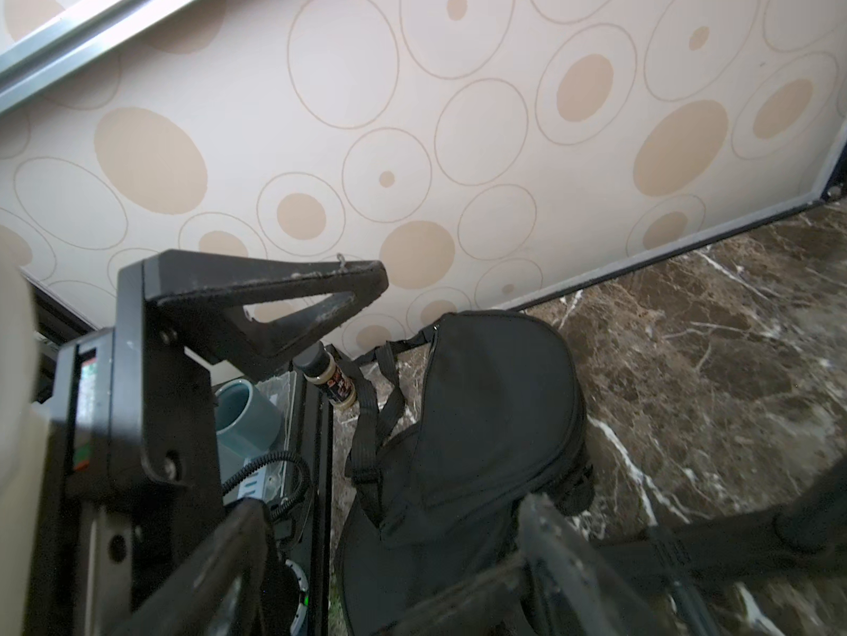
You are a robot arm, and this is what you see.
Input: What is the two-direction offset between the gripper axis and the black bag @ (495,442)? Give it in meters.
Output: It's 0.101m to the right and 0.179m down in the gripper's frame.
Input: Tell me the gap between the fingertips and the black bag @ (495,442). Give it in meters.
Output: 0.292m away.
